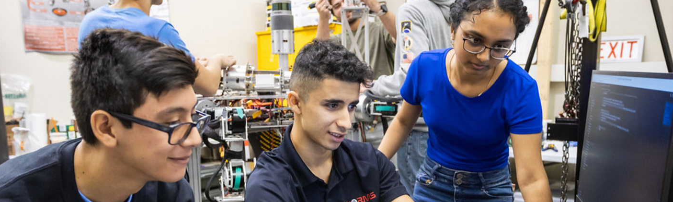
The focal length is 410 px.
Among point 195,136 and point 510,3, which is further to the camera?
point 510,3

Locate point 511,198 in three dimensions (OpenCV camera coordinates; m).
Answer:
(0.59, 0.33, 1.39)

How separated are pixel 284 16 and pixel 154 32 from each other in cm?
79

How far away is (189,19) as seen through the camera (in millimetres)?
4153

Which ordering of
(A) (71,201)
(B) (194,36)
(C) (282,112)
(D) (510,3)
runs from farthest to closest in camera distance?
1. (B) (194,36)
2. (C) (282,112)
3. (D) (510,3)
4. (A) (71,201)

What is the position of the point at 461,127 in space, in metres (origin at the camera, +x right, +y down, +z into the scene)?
(0.41, 0.09, 1.34)

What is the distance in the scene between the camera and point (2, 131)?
269cm

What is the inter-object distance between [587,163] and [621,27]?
2.60 m

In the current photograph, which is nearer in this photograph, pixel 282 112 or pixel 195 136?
pixel 195 136

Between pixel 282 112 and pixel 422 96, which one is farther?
pixel 282 112

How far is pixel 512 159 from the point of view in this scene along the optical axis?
2915 mm

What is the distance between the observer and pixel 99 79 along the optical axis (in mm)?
834

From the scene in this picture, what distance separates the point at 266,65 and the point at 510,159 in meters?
2.48

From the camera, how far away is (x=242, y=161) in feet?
6.06

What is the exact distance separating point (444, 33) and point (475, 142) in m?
0.92

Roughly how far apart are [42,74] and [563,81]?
167 inches

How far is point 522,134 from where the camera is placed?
3.96ft

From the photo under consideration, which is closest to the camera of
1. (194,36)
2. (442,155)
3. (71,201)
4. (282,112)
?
(71,201)

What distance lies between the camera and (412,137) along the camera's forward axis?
6.75ft

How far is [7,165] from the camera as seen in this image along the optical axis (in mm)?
843

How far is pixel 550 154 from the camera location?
92.5 inches

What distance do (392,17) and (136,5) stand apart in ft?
4.92

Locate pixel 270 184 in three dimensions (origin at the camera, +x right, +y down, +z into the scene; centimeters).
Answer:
(-17, 21, 105)
